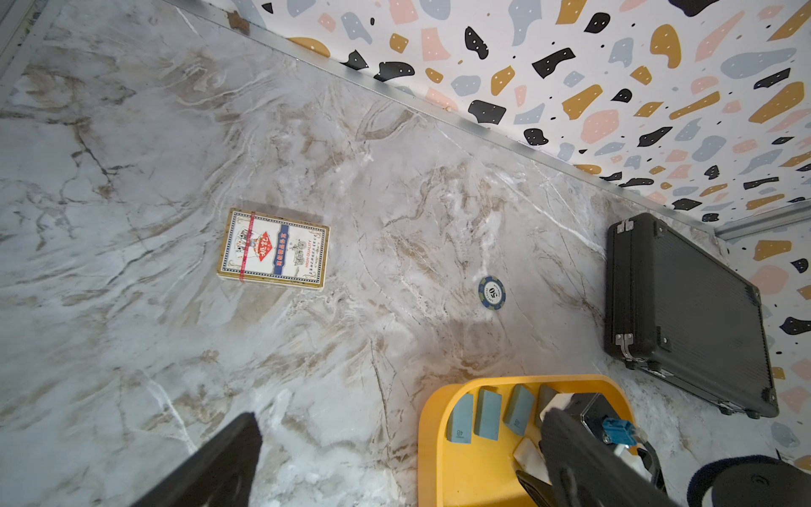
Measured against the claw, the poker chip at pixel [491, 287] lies right.
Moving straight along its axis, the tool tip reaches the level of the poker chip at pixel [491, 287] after 24 cm.
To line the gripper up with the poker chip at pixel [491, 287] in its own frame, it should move 11 cm right and 10 cm down.
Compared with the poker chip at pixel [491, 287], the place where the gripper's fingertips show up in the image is lower.
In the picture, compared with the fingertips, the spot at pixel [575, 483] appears lower.
